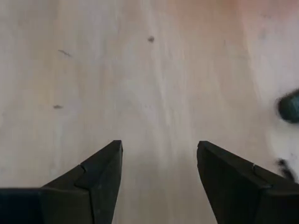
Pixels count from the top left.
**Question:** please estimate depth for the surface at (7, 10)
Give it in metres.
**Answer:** 0.143 metres.

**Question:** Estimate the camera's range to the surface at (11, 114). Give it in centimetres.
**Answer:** 11.8 centimetres.

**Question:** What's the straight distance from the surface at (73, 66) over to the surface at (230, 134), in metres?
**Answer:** 0.110 metres.

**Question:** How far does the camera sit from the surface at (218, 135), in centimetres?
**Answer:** 12.5 centimetres.

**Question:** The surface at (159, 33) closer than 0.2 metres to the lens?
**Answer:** Yes.

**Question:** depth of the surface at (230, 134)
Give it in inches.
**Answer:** 5.0 inches.

